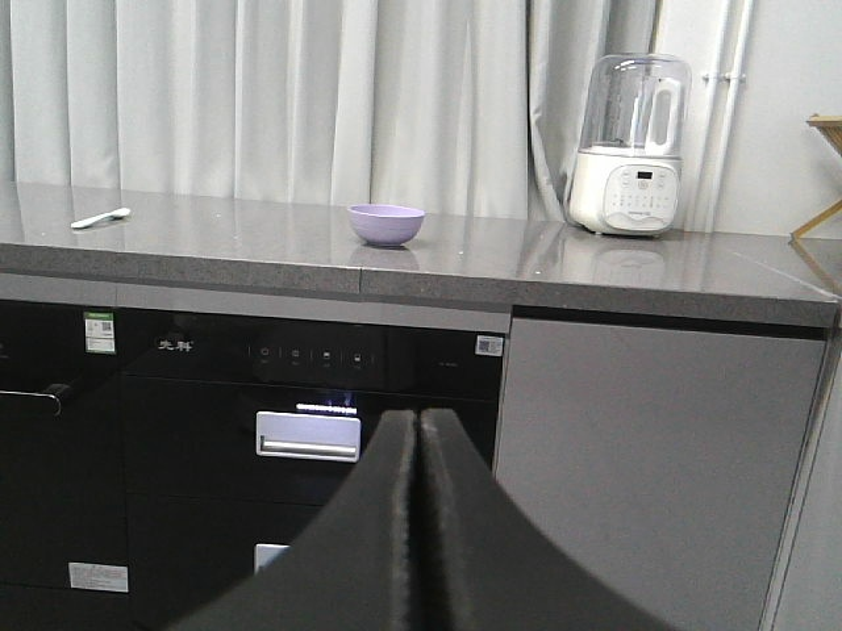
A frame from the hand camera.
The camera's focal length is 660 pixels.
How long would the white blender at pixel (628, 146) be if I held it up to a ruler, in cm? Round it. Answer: 37
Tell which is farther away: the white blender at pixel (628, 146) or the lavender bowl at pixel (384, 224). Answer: white blender
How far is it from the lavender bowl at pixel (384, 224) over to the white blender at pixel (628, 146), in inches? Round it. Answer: 24
